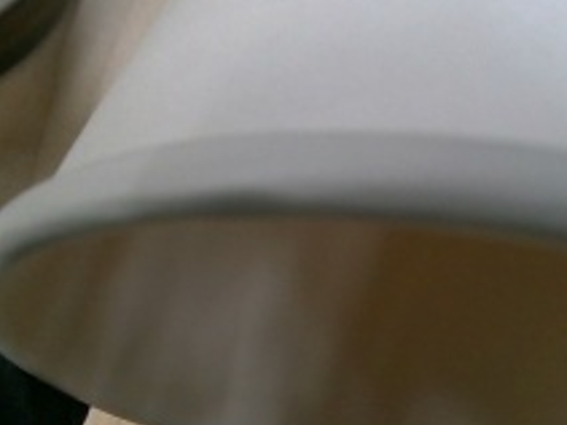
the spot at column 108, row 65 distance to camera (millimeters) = 189
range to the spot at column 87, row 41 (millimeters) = 191
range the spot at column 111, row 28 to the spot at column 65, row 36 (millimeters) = 14
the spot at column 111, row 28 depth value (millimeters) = 193
